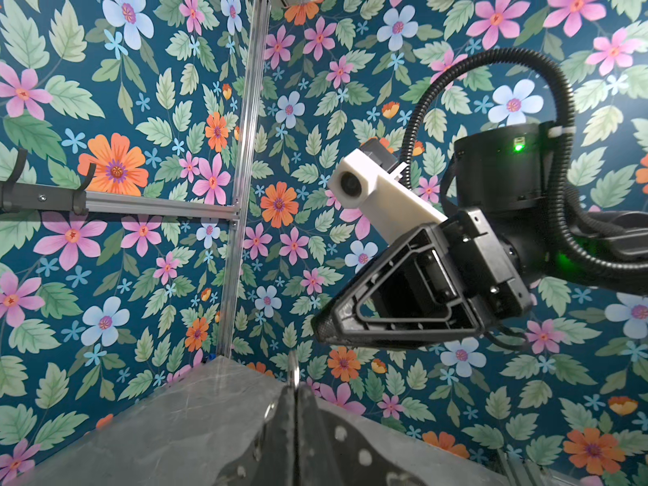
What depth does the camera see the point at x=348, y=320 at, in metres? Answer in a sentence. Looking through the camera, the point at x=348, y=320 is about 0.140 metres away.
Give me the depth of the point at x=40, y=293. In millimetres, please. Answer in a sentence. The point at x=40, y=293 sits 375 millimetres from the camera.
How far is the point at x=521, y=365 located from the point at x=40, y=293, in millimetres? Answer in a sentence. The Euclidean distance from the point at x=521, y=365 to the point at x=40, y=293 measures 895 millimetres.
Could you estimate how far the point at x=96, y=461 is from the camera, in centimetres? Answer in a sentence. The camera sees the point at x=96, y=461 at a depth of 40.2 centimetres.
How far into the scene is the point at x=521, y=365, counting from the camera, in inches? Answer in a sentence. The point at x=521, y=365 appears at a camera distance of 24.1 inches.
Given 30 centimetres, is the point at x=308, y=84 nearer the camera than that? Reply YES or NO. NO.
